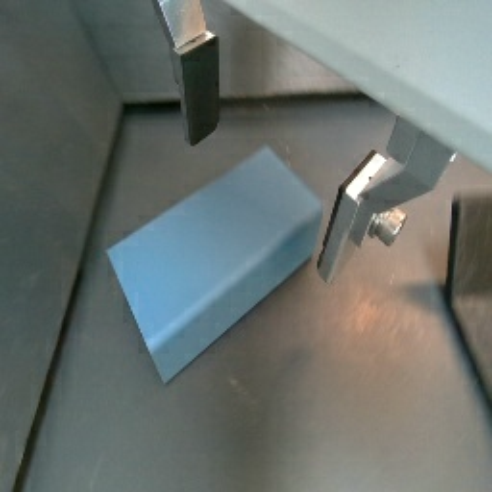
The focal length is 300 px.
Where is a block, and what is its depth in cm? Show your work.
Position in the image: (198, 268)
Edge pixels: (135, 316), (317, 197)
Size in pixels = sqrt((317 - 135)^2 + (316 - 197)^2) = 217 px
True size: about 10.0 cm
Distance from the camera = focal length * true size / size in pixels = 300 * 10.0 / 217 = 13.8 cm
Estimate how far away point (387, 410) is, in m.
0.14
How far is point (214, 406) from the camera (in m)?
0.14
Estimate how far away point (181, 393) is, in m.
0.14
